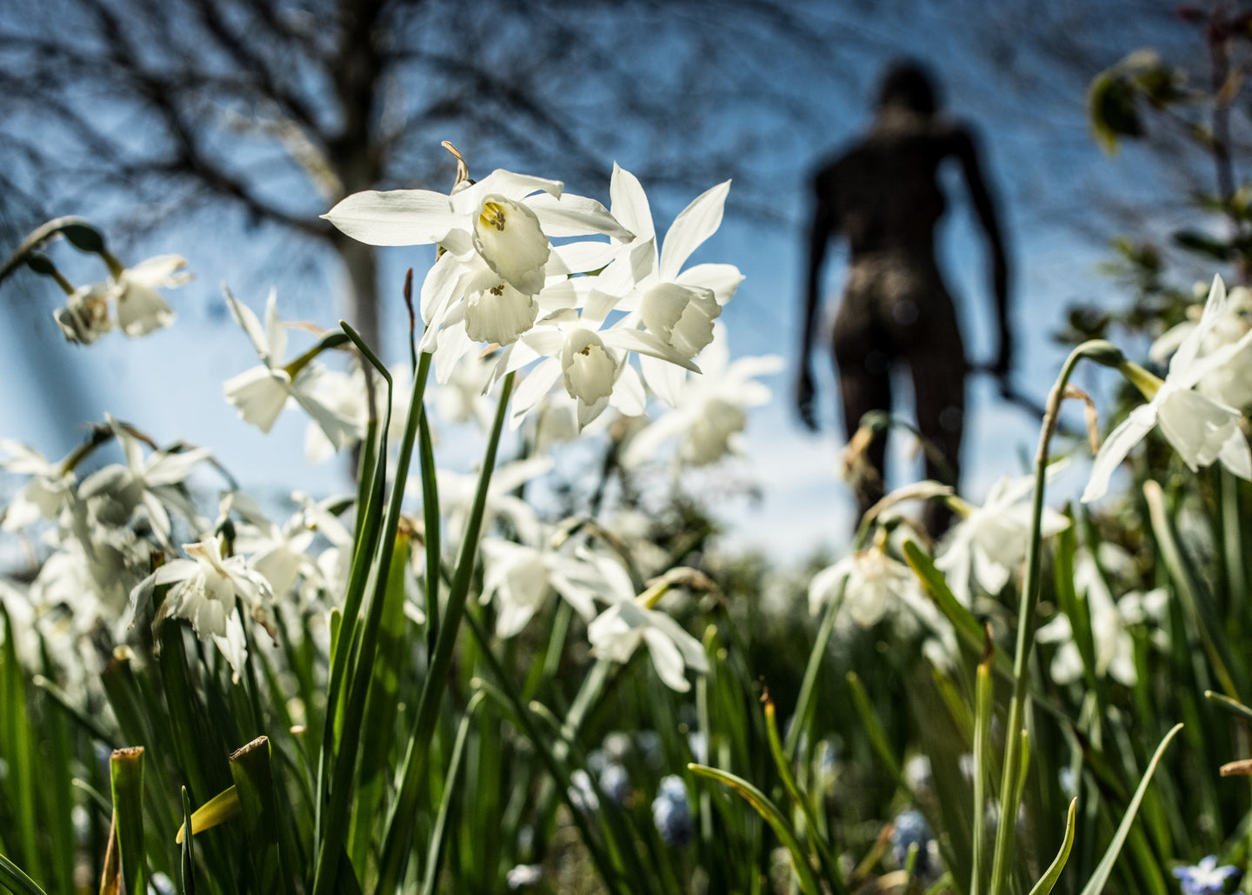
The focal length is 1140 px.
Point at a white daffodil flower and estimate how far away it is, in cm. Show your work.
Pixel: (481, 243)
Edges: (323, 216), (629, 241)
Size in the image = √((629 − 323)² + (241 − 216)²) = 307 px
Actual size ≈ 6.0 cm
Distance from the camera = focal length × actual size ÷ size in the image = 1140 × 6.0 ÷ 307 = 22.3 cm
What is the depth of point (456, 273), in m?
0.23
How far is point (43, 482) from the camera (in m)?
0.28
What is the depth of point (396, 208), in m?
0.22
